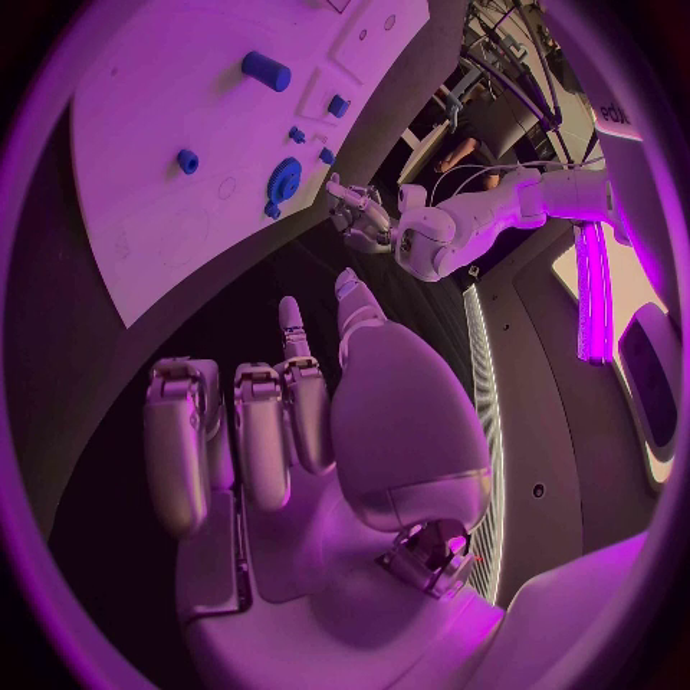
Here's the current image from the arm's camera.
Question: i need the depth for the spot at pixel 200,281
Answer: 0.251 metres

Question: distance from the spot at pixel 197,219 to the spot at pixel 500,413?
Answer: 1.971 metres

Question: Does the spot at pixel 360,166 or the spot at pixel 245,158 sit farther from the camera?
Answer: the spot at pixel 360,166

